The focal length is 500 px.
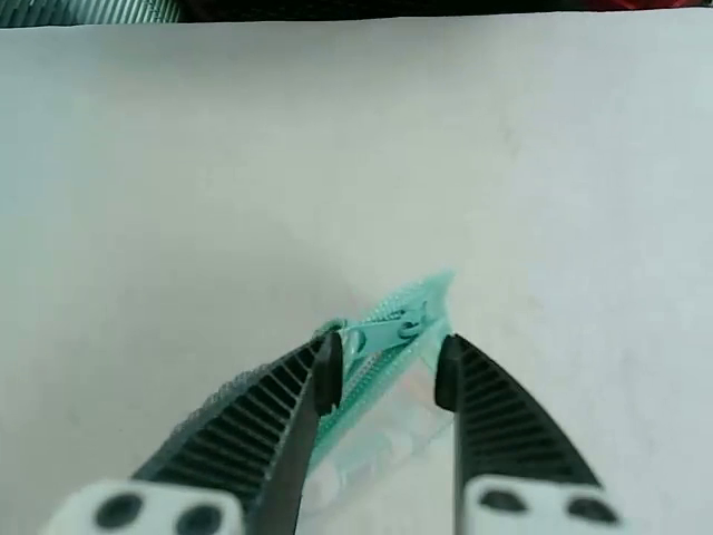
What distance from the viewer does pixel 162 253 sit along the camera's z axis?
0.386 m

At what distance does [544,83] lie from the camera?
39.8 cm

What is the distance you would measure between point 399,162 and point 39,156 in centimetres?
30.1

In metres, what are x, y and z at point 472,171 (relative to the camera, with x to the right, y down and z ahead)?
(0.079, -0.074, 0.383)

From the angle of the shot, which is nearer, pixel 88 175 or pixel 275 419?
pixel 275 419

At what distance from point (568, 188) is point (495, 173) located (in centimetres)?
5.4

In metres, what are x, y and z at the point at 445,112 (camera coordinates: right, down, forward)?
(0.060, -0.124, 0.399)

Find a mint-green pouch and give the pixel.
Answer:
(420, 291)

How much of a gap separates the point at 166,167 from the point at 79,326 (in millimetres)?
138

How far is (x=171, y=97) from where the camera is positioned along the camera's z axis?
0.426 metres

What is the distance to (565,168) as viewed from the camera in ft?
1.237

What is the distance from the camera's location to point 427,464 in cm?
32.7

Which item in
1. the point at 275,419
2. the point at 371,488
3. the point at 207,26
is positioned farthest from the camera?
the point at 207,26

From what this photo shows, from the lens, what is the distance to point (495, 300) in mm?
355

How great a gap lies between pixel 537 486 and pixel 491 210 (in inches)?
12.27

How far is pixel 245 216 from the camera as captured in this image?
0.389 meters

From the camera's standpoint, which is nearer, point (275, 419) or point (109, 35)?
point (275, 419)

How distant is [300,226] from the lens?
1.256ft
